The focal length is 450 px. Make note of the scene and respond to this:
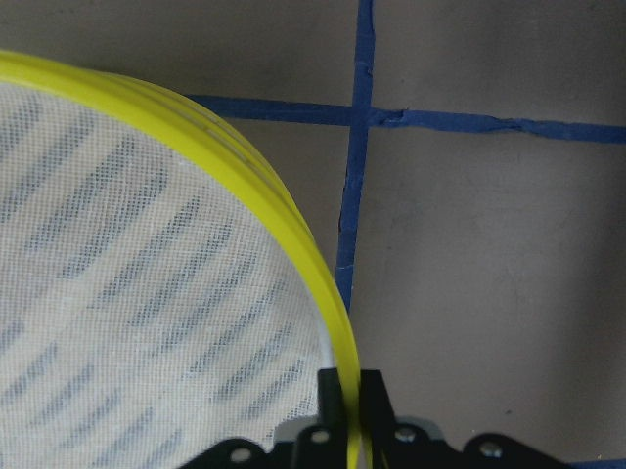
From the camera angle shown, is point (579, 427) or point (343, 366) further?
point (579, 427)

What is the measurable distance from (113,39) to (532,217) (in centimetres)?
24.3

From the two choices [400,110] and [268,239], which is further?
[400,110]

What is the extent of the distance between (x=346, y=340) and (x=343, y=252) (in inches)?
4.82

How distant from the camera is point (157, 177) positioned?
0.469 ft

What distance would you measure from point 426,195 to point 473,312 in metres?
0.082

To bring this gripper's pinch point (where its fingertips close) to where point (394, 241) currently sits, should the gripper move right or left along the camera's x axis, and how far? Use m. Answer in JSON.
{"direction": "right", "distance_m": 0.034}

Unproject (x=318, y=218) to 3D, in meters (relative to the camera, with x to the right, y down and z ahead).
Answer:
(0.002, -0.009, 0.248)

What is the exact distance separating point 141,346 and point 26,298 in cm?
4.0

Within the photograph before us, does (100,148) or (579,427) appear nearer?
(100,148)

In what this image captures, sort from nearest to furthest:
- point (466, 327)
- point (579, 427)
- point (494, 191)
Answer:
point (494, 191)
point (466, 327)
point (579, 427)

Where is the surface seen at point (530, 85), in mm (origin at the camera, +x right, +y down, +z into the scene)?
(117, -81, 247)

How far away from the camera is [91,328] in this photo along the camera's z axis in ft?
0.511

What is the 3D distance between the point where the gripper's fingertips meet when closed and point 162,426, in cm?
7.0

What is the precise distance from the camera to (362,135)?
23.9 centimetres

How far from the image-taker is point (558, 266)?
281mm

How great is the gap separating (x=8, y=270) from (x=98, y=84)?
7.5 cm

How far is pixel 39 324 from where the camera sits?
15.3 centimetres

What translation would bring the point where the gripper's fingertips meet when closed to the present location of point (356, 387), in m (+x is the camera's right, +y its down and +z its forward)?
(0.001, -0.010, -0.018)

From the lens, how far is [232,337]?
0.161 meters

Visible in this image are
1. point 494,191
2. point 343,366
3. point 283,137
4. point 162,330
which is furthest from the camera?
point 494,191

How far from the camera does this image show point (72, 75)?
111 mm

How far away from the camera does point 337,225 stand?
0.251 metres

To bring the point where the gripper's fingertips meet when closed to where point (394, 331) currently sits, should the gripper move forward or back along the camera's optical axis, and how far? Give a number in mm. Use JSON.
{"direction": "forward", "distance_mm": 115}

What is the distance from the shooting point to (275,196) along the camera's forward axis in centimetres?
12.3

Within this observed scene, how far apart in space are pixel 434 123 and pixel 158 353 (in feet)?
0.582

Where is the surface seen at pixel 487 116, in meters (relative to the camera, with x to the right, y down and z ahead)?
(0.094, -0.064, 0.248)
